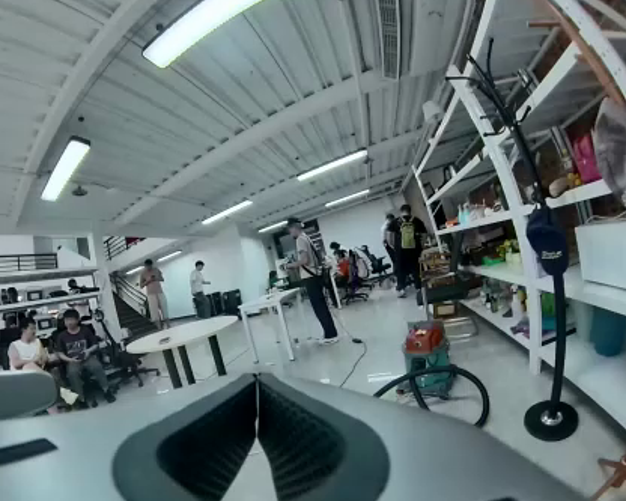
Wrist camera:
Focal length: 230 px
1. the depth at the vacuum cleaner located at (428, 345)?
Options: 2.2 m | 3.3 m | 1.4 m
1.4 m
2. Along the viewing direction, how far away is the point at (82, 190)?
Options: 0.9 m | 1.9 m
1.9 m
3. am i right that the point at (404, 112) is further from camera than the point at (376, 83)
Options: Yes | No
Yes
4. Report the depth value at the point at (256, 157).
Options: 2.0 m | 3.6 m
3.6 m
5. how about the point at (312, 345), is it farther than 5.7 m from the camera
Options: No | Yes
No
